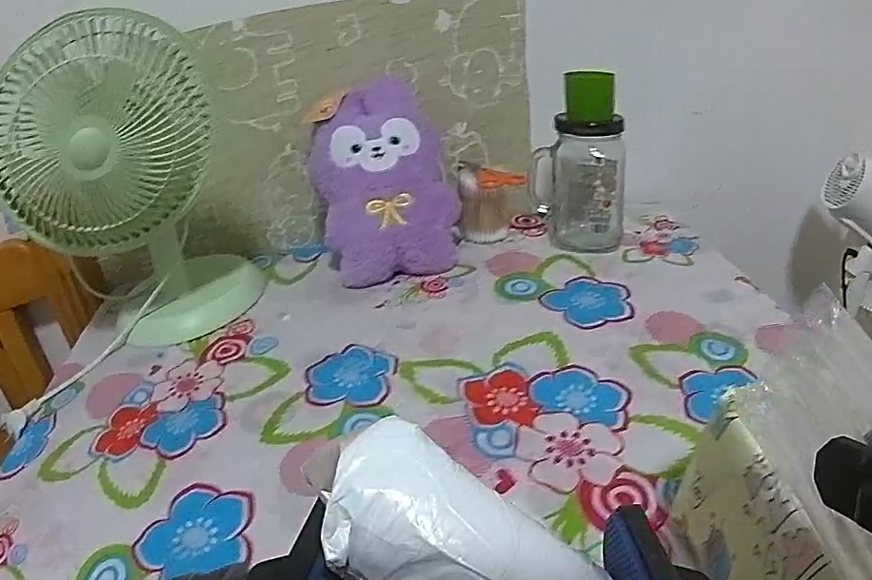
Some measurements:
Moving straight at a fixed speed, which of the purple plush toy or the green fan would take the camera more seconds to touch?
the purple plush toy

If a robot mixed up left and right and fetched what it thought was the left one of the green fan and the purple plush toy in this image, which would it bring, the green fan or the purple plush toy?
the purple plush toy

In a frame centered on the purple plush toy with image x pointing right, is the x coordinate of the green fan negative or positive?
negative

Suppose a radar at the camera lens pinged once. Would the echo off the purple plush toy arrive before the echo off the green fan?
no

